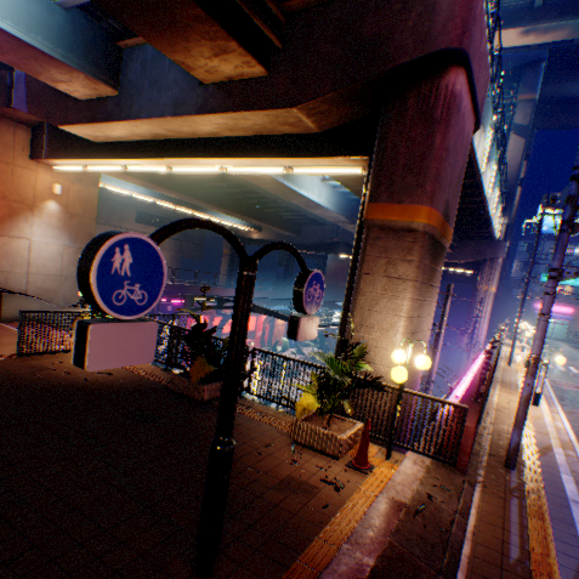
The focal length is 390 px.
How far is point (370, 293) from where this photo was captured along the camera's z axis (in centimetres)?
871

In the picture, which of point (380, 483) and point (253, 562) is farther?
point (380, 483)

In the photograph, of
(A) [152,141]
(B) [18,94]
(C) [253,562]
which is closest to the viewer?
(C) [253,562]

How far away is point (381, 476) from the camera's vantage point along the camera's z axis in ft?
20.7

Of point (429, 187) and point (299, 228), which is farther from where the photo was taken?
point (299, 228)

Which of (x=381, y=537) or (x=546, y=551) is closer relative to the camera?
(x=381, y=537)

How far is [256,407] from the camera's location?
871cm

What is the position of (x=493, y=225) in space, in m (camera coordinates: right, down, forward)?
(15.96, -4.89, 30.77)

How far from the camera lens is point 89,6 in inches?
428

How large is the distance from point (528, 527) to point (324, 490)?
10.7 ft

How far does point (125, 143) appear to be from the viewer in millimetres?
14300

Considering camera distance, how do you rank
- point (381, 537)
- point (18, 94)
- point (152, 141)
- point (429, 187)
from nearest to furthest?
point (381, 537) < point (429, 187) < point (152, 141) < point (18, 94)

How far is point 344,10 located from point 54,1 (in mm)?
7432

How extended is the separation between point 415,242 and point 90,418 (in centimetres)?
723

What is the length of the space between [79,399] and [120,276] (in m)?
6.51

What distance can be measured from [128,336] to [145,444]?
14.8 feet

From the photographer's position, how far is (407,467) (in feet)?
21.8

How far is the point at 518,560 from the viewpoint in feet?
16.1

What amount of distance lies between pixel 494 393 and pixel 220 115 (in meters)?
13.6

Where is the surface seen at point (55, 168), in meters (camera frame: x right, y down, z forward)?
(-10.31, -5.25, 17.72)

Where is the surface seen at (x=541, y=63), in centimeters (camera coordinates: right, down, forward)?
(2182, -1928, 3516)

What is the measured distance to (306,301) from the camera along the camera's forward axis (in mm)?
4607

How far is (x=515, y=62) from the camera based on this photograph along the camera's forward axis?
35.6 meters
